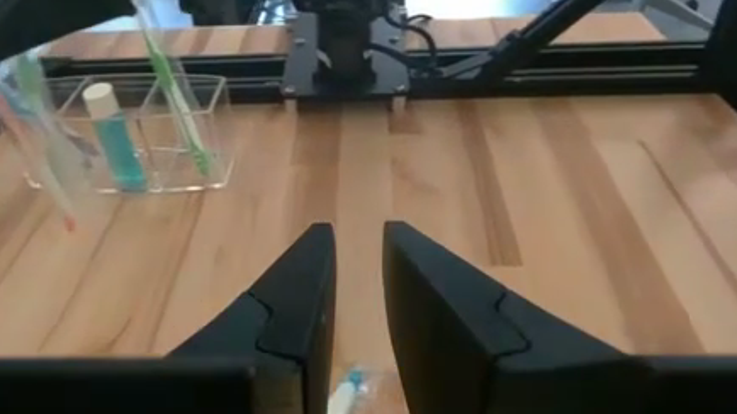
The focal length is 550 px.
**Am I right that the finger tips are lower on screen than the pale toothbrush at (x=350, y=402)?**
No.

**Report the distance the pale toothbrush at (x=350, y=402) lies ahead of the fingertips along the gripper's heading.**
The pale toothbrush at (x=350, y=402) is 14.6cm ahead.

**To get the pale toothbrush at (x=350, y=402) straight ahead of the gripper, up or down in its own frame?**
Move down.

